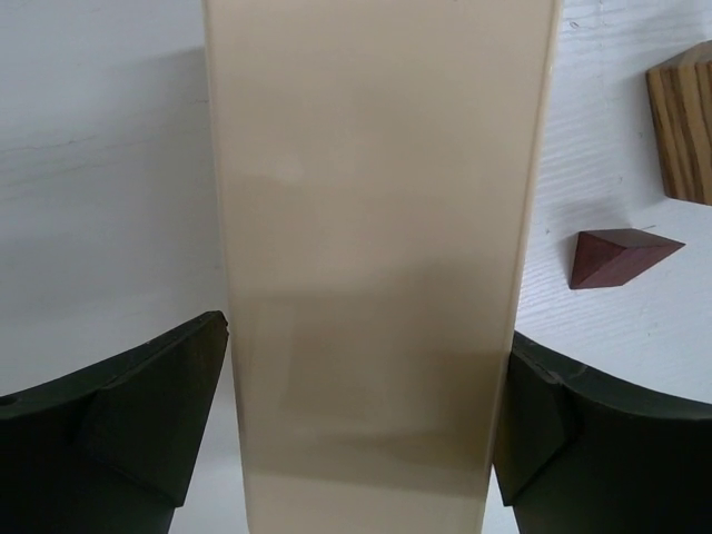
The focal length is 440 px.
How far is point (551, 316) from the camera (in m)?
0.210
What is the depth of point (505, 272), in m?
0.095
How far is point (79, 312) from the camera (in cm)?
16.8
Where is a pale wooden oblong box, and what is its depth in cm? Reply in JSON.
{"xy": [376, 122], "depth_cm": 8.7}
